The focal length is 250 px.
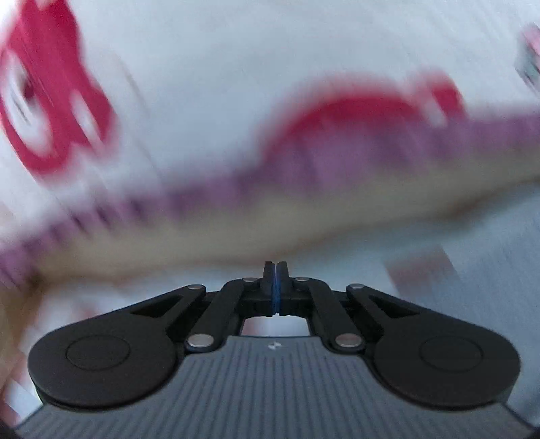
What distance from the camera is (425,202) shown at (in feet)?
0.825

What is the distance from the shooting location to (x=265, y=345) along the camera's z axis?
6.2 cm

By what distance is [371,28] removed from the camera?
141 millimetres

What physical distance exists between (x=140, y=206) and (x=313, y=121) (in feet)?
0.676

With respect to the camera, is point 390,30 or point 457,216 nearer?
point 390,30

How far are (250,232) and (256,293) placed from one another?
180 mm

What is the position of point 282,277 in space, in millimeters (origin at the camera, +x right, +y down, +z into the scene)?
(4, 26, 119)

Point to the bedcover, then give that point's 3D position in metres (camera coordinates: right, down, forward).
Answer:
(236, 84), at (-0.030, -0.111, 0.178)

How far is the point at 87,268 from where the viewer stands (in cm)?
34.2

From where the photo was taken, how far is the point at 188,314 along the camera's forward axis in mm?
81

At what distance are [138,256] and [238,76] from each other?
271mm

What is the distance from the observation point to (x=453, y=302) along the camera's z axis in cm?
19.5

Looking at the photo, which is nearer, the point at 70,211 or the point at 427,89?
the point at 427,89

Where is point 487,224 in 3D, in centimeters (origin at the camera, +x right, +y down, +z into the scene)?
(27.5, 0.1, 23.7)

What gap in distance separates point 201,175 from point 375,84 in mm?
180

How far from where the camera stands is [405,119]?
0.190 metres

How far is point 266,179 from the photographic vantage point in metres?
0.238

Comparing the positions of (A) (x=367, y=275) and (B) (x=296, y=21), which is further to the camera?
(A) (x=367, y=275)
